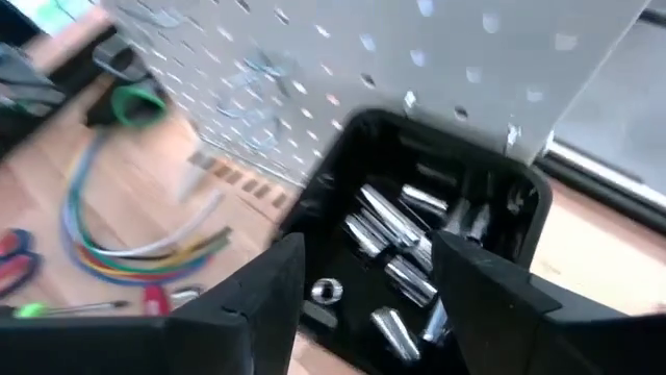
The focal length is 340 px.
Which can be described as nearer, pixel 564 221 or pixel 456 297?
pixel 456 297

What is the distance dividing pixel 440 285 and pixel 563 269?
0.313 m

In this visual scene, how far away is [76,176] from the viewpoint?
18.27 inches

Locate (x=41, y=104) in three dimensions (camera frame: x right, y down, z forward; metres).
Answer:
(-0.453, -0.127, 0.504)

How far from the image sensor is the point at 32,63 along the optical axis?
55.7cm

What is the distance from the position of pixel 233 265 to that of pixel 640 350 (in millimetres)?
383

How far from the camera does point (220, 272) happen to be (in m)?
0.381

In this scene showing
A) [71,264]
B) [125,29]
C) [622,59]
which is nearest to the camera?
[125,29]

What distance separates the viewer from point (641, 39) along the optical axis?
141.8cm

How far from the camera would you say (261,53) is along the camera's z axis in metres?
0.213

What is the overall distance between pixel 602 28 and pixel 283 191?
1.136 ft

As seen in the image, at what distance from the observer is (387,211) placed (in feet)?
0.614

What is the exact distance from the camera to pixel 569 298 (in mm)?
62

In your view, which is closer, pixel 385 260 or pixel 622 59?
pixel 385 260

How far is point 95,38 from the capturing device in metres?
0.567

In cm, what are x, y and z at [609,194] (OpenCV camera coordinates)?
(28.3, 0.7, 34.8)

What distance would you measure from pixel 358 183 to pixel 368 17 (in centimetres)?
9.0

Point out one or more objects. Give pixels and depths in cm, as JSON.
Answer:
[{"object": "small black bin", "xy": [417, 225], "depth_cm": 18.3}]
